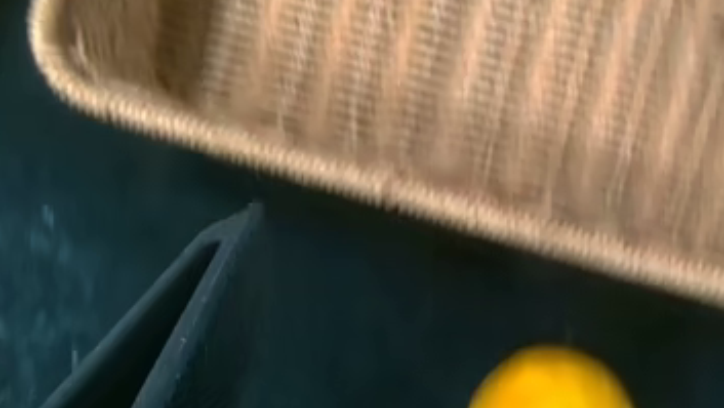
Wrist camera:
Say which is nearer to the lens: the spot at (76, 25) or the spot at (353, 201).
=> The nearer one is the spot at (76, 25).
Let me know the depth of the spot at (380, 187). Give it in cm.
=> That's 22 cm.
Order the spot at (427, 56) and the spot at (191, 263) by distance to the camera: which is closest?
=> The spot at (191, 263).
